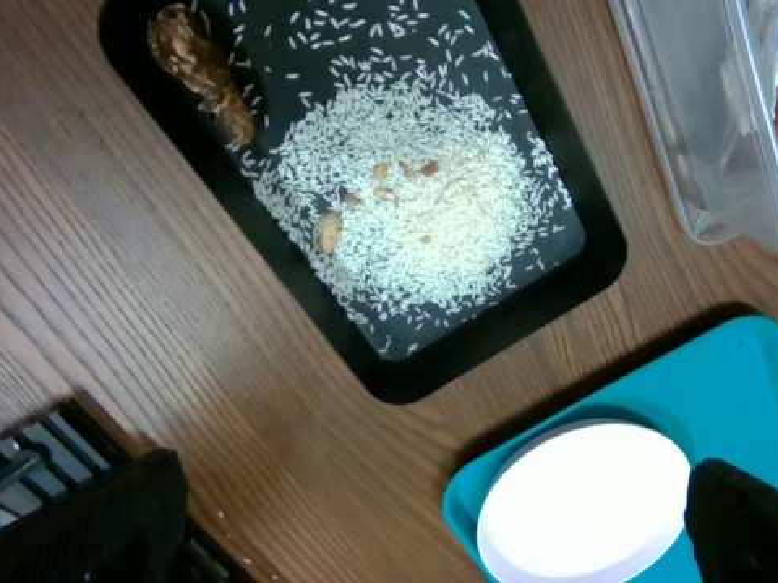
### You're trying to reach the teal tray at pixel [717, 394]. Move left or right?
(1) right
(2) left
(1)

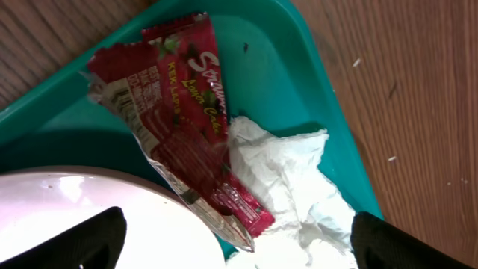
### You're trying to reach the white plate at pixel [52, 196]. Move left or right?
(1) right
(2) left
(2)

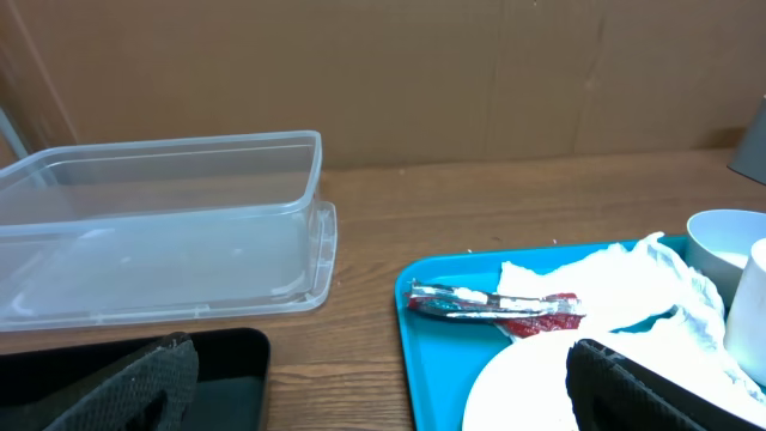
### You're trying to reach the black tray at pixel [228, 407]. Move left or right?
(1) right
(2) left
(2)

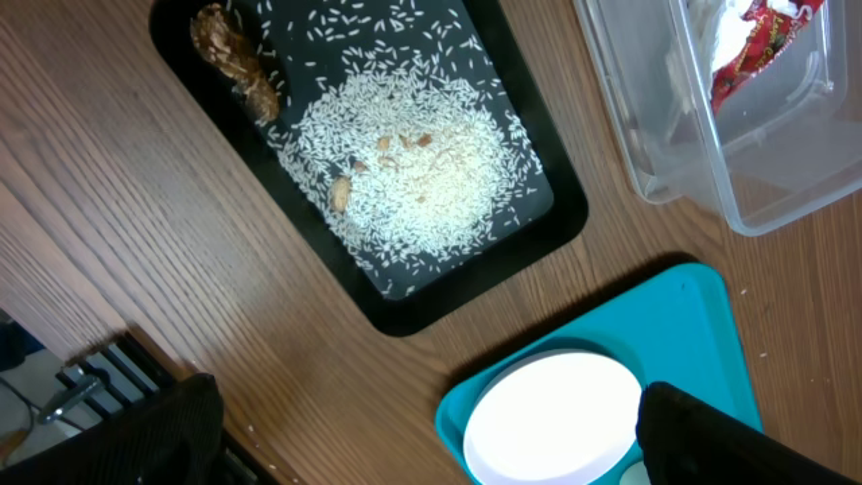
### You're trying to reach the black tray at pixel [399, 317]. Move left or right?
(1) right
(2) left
(2)

